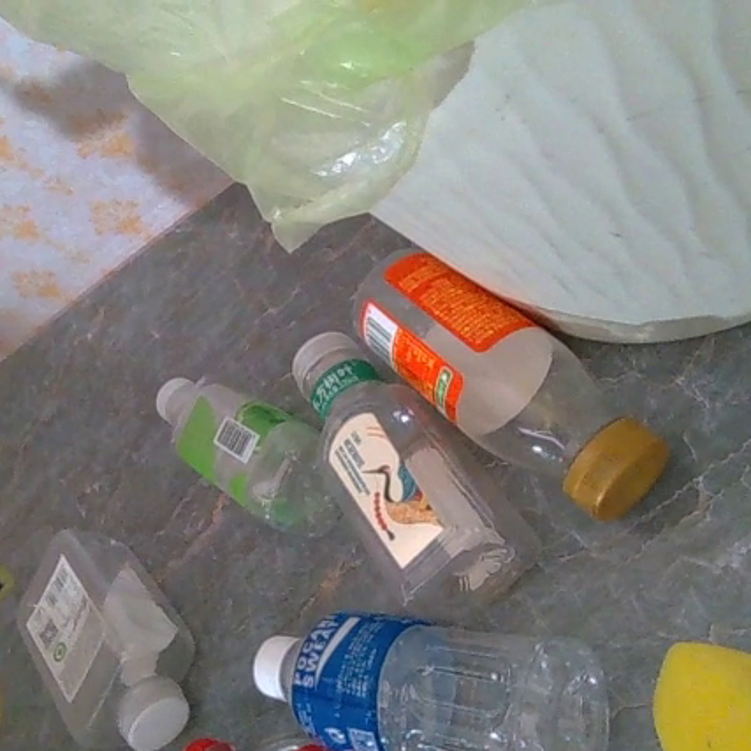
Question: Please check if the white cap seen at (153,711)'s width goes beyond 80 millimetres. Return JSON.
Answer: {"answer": false}

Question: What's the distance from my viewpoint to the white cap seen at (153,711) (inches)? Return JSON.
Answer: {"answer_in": 16}

